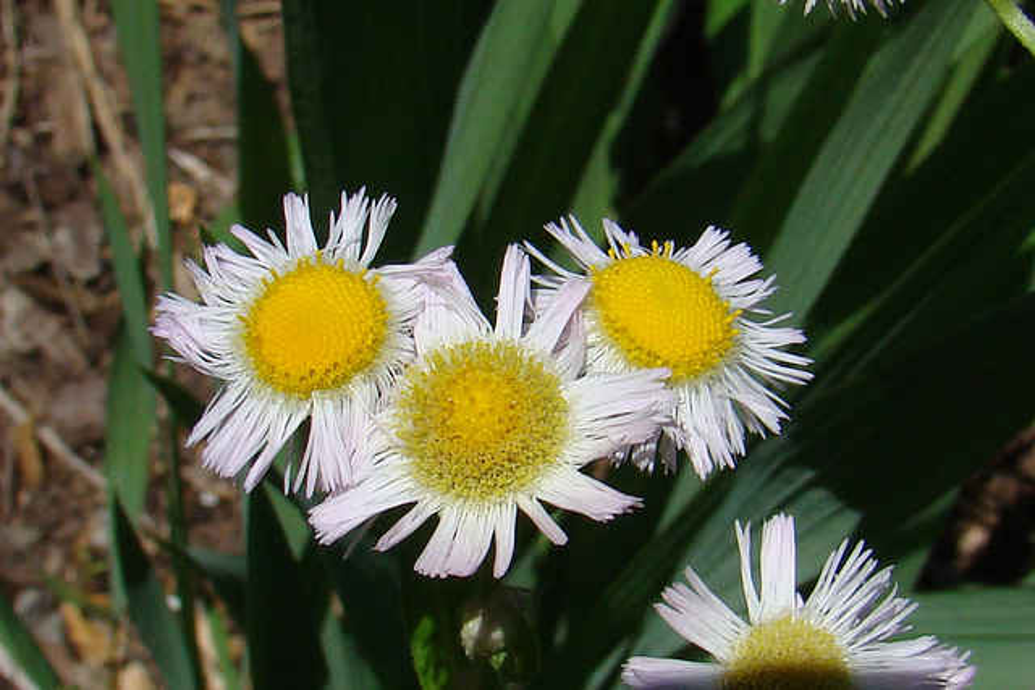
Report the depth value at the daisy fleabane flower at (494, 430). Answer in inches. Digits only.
3.3
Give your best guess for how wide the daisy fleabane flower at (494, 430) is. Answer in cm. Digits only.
1.8
